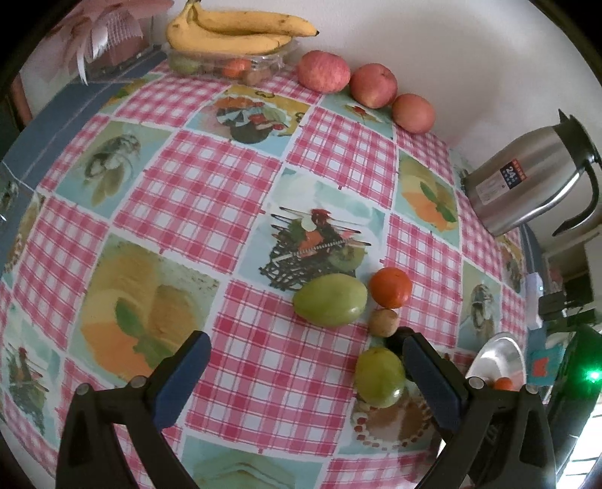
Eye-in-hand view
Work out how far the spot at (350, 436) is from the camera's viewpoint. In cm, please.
15.5 centimeters
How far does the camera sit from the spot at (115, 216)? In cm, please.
15.0 centimeters
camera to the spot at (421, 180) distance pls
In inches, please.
10.5 inches
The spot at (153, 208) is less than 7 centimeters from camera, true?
no
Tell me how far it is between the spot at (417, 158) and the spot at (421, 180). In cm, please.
4.6 centimeters
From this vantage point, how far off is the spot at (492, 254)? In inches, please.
11.2 inches
